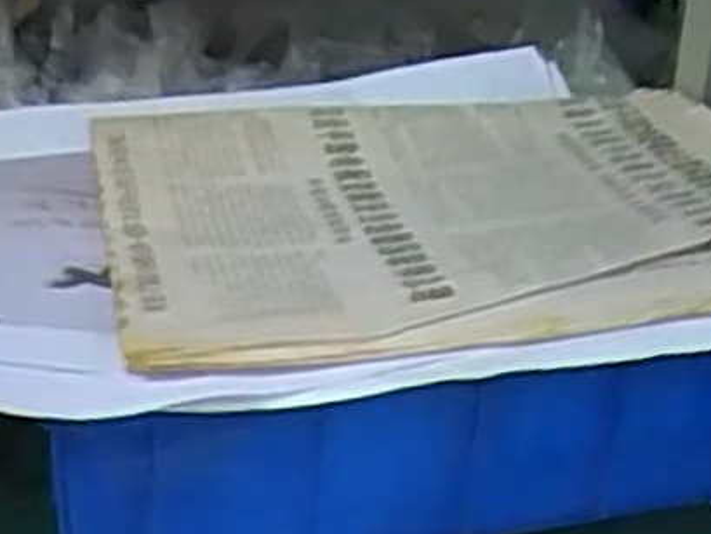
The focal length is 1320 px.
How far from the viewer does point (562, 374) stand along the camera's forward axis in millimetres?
434

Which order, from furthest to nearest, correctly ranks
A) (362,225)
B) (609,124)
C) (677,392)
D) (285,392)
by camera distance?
(609,124), (362,225), (677,392), (285,392)

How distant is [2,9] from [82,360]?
2.500 metres

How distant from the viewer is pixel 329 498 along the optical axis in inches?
18.34

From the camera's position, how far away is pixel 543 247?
48.8 centimetres

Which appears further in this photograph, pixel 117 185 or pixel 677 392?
pixel 117 185

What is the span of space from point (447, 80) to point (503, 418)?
25.5cm

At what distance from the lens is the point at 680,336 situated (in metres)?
0.440

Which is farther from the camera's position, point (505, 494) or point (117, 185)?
point (117, 185)

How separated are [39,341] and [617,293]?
0.639 feet

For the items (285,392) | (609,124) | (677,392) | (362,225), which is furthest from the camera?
(609,124)

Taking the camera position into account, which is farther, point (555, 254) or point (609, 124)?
point (609, 124)

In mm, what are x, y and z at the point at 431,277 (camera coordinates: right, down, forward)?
(27, 4, 466)

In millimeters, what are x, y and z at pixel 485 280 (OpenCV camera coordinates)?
(45, 5, 458)

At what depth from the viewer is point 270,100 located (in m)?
0.616

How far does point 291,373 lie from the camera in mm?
417

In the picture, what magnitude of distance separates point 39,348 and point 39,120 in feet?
0.638

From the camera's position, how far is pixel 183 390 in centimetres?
41.0

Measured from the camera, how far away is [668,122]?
60.6 centimetres

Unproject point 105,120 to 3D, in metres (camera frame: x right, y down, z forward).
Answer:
(-0.111, -0.065, 0.598)

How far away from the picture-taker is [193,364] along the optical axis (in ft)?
1.365

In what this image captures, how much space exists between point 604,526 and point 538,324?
0.328ft

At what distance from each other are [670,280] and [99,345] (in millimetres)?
197
